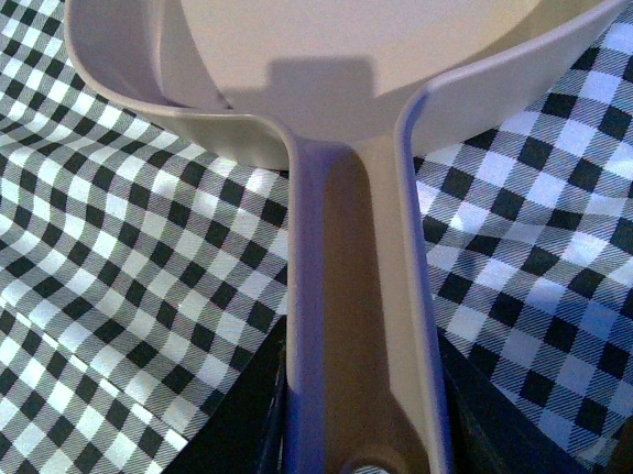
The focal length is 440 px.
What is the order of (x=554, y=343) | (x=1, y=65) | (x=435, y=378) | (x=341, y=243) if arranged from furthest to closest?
1. (x=1, y=65)
2. (x=554, y=343)
3. (x=341, y=243)
4. (x=435, y=378)

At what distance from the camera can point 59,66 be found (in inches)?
9.66

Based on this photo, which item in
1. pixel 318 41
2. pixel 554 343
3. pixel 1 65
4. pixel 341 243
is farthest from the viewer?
pixel 1 65

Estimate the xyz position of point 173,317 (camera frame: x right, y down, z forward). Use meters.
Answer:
(-0.061, 0.034, 0.186)

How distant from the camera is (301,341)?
0.082 metres

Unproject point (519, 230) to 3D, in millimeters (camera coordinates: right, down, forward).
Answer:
(72, -2, 155)

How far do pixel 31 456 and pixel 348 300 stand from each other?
18.4 cm

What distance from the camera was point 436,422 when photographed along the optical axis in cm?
7.2

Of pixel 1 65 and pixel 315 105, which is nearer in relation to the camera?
pixel 315 105

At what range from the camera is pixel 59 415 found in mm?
195

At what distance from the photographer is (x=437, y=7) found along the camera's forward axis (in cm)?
17.4

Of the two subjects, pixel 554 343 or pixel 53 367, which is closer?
pixel 554 343

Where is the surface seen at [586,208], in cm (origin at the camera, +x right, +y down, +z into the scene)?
(9.3, -1.0, 15.1)

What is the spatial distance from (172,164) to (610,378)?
190mm

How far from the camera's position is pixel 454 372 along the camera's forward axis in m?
0.082

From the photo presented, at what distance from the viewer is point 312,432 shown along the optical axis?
0.080 metres

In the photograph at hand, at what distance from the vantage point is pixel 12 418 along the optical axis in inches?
7.90

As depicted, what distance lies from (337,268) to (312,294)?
0.46 inches

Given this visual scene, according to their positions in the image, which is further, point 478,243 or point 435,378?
point 478,243

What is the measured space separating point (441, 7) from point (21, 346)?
245mm

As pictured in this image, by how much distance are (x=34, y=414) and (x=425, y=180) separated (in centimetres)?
20.1

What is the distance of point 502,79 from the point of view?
0.338 feet

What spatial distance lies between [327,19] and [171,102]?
0.076 meters
